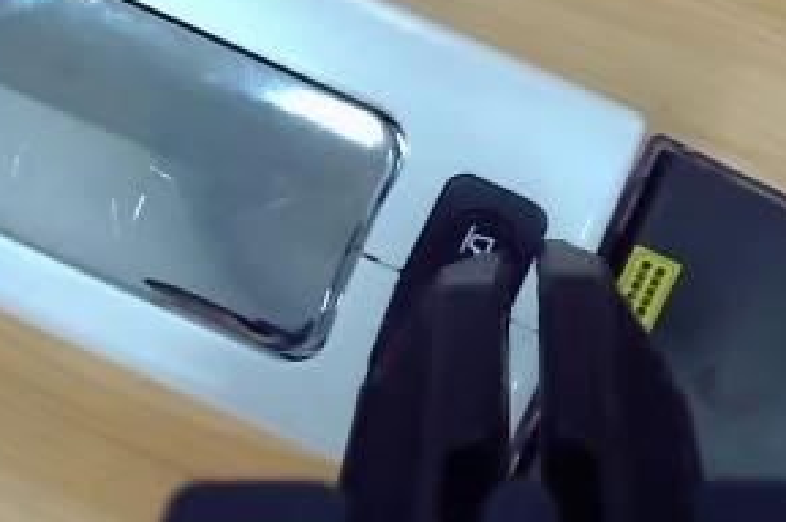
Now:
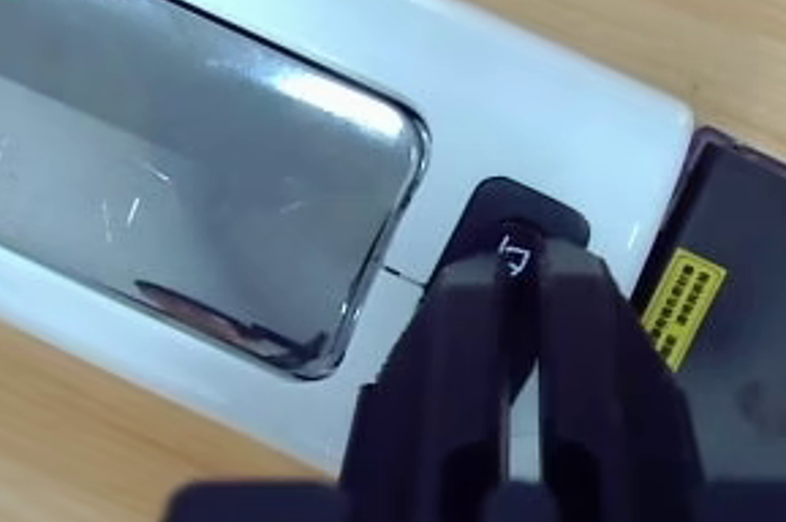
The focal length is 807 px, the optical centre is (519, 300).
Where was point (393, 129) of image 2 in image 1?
[371, 133]
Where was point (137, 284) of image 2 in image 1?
[145, 281]
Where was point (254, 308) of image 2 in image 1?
[250, 299]
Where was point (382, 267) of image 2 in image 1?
[362, 255]
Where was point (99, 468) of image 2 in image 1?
[93, 480]
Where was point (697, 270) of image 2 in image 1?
[654, 265]
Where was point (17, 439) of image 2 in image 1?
[14, 452]
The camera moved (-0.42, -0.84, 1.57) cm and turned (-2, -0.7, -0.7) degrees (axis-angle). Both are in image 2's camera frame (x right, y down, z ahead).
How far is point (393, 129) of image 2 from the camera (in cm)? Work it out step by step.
Same point in image 1: (371, 133)
Lens distortion: small
Without the rotation = (371, 133) rotated by (2, 0.7, 0.7) degrees = (382, 102)
Disparity in y = 102 − 129 = -27 px
Pixels from centre = 102 − 300 = -198 px
Depth = (focal length × move down − pixels from centre × move ahead) / disparity = (807 × (-0.84) − (-198) × 1.57) / (-27) = (-677.88 − (-310.86)) / (-27) = -367.02 / (-27) = 13.6 cm
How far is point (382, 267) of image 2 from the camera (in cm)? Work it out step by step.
Same point in image 1: (362, 255)
Lens distortion: small
Without the rotation = (362, 255) rotated by (2, 0.7, 0.7) degrees = (373, 225)
Disparity in y = 225 − 267 = -42 px
Pixels from centre = 225 − 300 = -75 px
Depth = (focal length × move down − pixels from centre × move ahead) / disparity = (807 × (-0.84) − (-75) × 1.57) / (-42) = (-677.88 − (-117.75)) / (-42) = -560.13 / (-42) = 13.3 cm
